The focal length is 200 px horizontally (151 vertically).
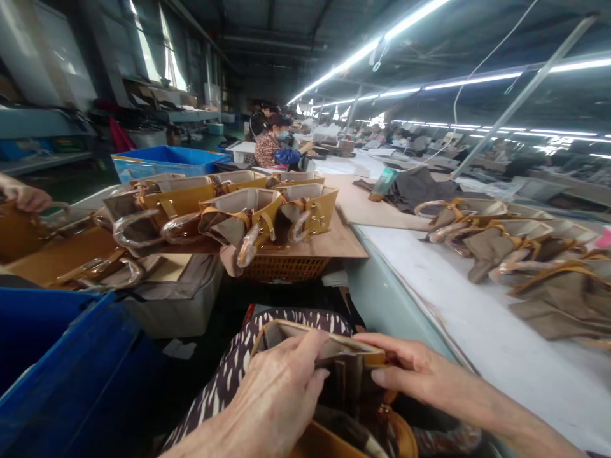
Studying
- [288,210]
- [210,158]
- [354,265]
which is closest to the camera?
[288,210]

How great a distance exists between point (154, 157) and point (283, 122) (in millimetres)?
1108

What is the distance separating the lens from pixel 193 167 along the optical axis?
3.911ft

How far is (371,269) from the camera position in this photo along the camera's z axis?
1.936 ft

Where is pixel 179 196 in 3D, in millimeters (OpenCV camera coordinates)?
(-300, -103, 455)

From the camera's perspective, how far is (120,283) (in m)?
0.475

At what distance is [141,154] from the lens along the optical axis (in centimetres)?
146.3

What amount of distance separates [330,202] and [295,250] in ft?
0.714

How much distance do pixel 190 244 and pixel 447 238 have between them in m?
0.755

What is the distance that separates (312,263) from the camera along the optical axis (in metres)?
0.771

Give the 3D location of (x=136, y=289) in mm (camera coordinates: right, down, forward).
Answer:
(-429, 204, 497)

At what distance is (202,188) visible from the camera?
19.07 inches

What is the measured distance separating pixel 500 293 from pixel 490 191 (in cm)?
164.0

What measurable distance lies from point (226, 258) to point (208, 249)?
5.72 inches

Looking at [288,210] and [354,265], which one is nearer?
[288,210]

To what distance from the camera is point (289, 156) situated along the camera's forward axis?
62.99 inches

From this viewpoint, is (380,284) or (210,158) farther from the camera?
(210,158)

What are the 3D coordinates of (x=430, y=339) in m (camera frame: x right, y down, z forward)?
(0.235, 0.276, 0.397)

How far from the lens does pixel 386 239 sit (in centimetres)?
69.8

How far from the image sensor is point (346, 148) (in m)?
2.116

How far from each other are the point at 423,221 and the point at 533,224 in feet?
1.004

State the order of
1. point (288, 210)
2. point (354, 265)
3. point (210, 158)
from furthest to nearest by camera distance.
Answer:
point (210, 158) → point (354, 265) → point (288, 210)
